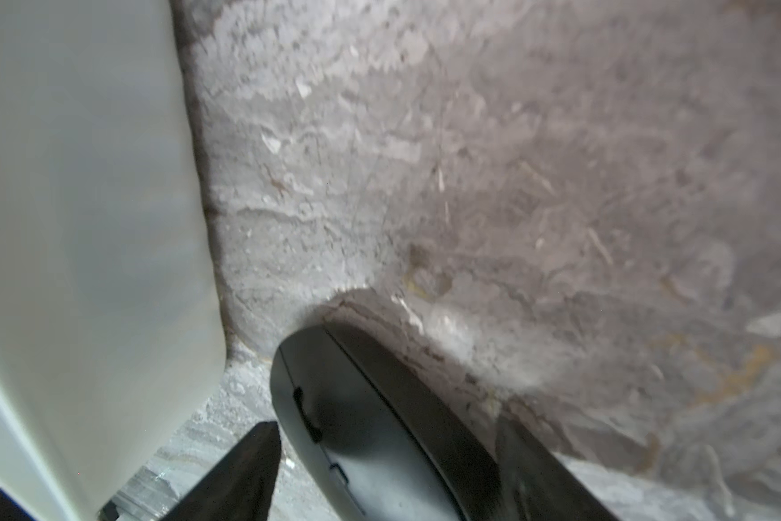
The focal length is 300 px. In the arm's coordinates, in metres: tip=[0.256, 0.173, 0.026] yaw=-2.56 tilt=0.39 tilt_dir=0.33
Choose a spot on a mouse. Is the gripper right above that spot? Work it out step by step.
Mouse: at (403, 471)
Going straight down, the gripper lands at: (392, 436)
Offset right in the image ~ 0.007 m
Offset up in the image ~ -0.002 m
Image right, in the arm's axes = (cos(yaw), sin(yaw)) = (cos(-2.56), sin(-2.56)) = (-0.836, -0.549)
Image up, in the arm's axes = (-sin(yaw), cos(yaw)) = (0.549, -0.836)
Move = offset right * image right + offset up * image up = 0.007 * (-0.836, -0.549) + (-0.002) * (0.549, -0.836) = (-0.007, -0.002) m
New position = tip + move = (0.256, 0.173) + (-0.007, -0.002) = (0.249, 0.171) m
Length of the move = sqrt((-0.007)**2 + (-0.002)**2) = 0.007 m
Lined up (within 0.02 m)? 0.007 < 0.02, so yes
